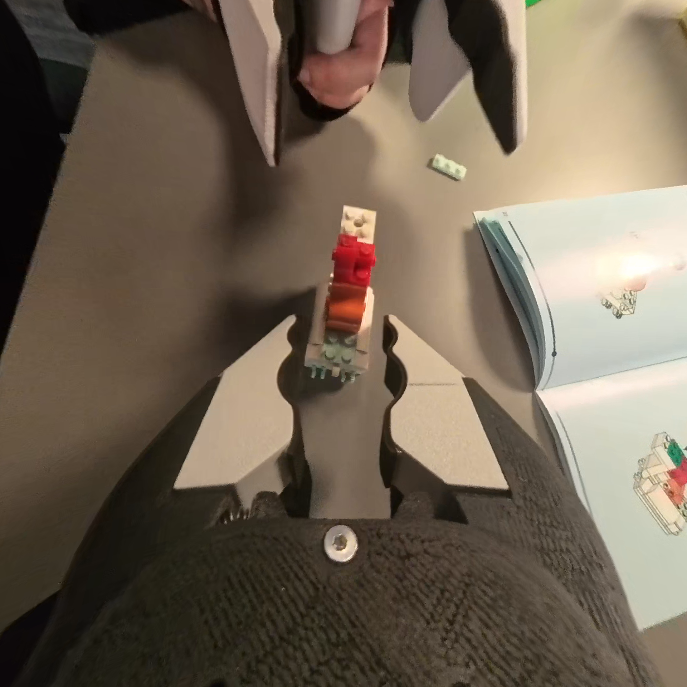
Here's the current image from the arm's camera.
**How far away does the loose pale green plate @ (448,167) sit from the point where this was shot? In centimeters, please.**
20.3 centimetres

**Taking depth into account, what's the distance between the booklet @ (609,297) and the loose pale green plate @ (448,167)? In centimeters, please.**
13.2 centimetres

**I want to know how far the model @ (344,297) is from the camera. In centimeters, please.**
13.0 centimetres

**Can you measure the surface at (76,463) to the model @ (344,297)? In centimeters, please.**
14.7 centimetres

